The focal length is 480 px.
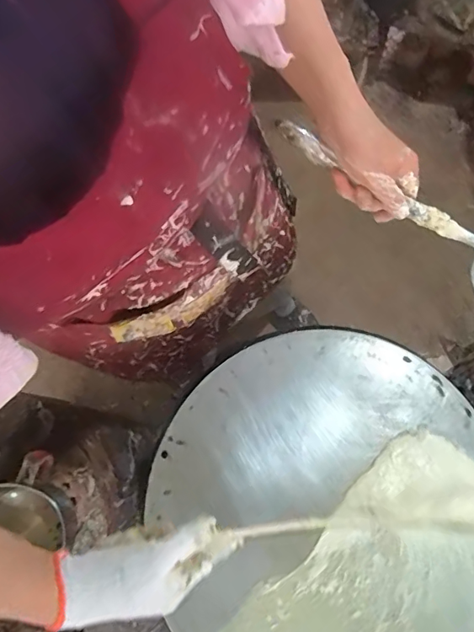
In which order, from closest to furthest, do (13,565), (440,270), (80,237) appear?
1. (80,237)
2. (13,565)
3. (440,270)

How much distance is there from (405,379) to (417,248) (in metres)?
0.959

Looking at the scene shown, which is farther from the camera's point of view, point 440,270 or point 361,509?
point 440,270

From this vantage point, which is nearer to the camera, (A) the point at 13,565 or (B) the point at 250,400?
(A) the point at 13,565

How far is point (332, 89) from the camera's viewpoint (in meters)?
0.412

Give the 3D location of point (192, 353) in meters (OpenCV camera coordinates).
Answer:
(-0.071, 0.060, 0.803)

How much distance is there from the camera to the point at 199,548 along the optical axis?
18.80 inches

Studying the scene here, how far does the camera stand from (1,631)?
26.06 inches

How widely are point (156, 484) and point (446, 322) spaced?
3.604ft

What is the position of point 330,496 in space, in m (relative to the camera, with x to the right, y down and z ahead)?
(0.101, 0.193, 0.519)

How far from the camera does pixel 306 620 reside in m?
0.500

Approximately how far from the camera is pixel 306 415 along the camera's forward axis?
0.543 m

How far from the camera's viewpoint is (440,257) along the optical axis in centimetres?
134.7

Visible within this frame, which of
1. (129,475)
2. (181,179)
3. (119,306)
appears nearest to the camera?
(181,179)

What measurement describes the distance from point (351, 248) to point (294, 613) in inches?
40.69

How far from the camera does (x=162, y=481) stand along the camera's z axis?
0.556 m

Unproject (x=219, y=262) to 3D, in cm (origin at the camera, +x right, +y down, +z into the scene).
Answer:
(-1.8, -5.7, 51.3)

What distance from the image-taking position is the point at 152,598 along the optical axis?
0.439 meters

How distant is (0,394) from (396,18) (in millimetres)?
1451

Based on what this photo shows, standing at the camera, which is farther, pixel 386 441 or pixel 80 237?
pixel 386 441

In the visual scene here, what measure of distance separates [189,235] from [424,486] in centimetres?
35.8

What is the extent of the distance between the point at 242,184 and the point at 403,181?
16.7 centimetres

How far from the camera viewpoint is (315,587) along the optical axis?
50.8cm
